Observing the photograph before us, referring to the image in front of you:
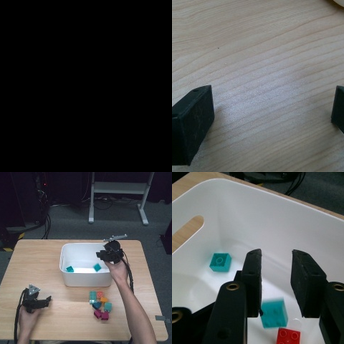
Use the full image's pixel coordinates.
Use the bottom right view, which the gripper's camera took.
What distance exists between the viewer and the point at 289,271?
0.288m

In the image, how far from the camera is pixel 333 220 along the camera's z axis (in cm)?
16.3

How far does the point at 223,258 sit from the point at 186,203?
117mm

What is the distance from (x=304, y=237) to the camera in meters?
0.211

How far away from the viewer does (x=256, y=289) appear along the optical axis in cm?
7.7

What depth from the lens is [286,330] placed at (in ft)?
0.727

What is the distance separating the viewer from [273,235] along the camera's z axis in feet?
0.825

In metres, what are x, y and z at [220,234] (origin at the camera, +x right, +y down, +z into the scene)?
(-0.072, -0.045, 0.303)

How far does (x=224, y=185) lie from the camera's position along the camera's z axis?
0.748 ft

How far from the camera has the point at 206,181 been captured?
0.224 metres

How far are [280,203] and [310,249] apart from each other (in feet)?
0.256

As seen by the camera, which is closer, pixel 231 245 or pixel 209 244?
pixel 209 244

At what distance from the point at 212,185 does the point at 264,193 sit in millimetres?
86

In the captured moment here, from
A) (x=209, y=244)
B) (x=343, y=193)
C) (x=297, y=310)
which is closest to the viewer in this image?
(x=297, y=310)

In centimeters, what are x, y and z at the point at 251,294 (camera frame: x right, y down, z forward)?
(-0.3, 1.8, 7.8)

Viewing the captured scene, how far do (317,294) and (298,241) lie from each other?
0.158 metres
